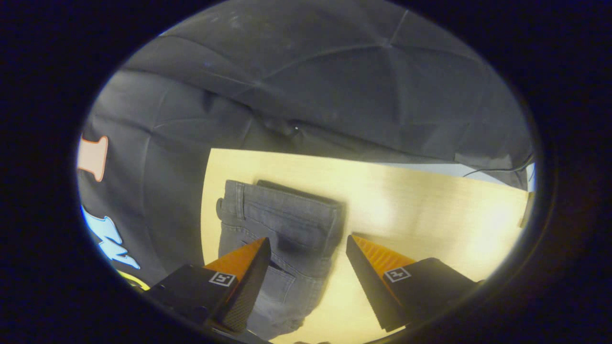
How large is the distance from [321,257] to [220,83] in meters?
0.490

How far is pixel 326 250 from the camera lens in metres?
0.141

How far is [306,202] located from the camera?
0.146m

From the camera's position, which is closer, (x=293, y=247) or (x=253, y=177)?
(x=293, y=247)

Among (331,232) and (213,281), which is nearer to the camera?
(213,281)

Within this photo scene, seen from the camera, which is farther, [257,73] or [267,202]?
[257,73]

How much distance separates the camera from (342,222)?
0.495 feet

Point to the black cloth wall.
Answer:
(334,72)

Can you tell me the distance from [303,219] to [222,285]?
10.3 cm

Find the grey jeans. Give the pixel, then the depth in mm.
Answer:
[282,224], 162 mm

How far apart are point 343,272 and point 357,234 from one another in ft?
0.186

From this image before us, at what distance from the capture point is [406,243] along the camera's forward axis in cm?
11.6

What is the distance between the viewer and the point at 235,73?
0.261 metres

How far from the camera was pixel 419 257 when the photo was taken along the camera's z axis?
0.107 metres

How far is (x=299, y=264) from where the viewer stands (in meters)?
0.152

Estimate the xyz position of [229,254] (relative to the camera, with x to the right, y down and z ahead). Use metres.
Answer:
(-0.059, 0.063, 0.107)

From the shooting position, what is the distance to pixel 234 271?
8.4 centimetres

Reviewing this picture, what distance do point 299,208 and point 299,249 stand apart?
5.0 centimetres

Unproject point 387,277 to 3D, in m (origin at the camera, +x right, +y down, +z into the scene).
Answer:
(0.049, 0.059, 0.065)
